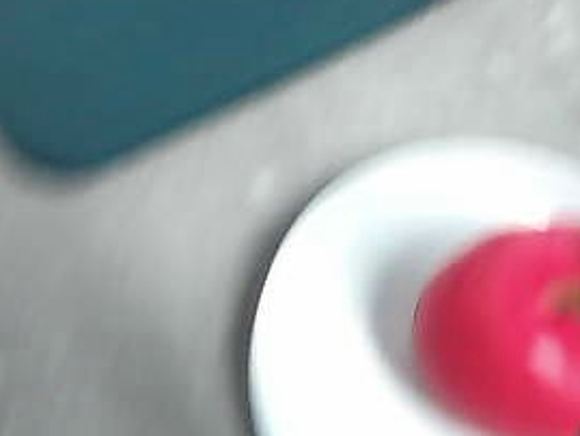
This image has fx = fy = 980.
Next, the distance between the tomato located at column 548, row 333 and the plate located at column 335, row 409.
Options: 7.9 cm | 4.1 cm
7.9 cm
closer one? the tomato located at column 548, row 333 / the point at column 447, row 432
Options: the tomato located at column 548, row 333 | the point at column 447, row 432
the tomato located at column 548, row 333
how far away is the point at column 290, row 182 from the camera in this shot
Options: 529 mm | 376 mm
376 mm
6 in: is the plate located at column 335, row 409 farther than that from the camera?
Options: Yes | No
Yes
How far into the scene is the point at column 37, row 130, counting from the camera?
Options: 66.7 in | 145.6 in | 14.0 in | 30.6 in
14.0 in
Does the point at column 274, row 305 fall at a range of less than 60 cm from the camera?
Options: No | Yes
Yes
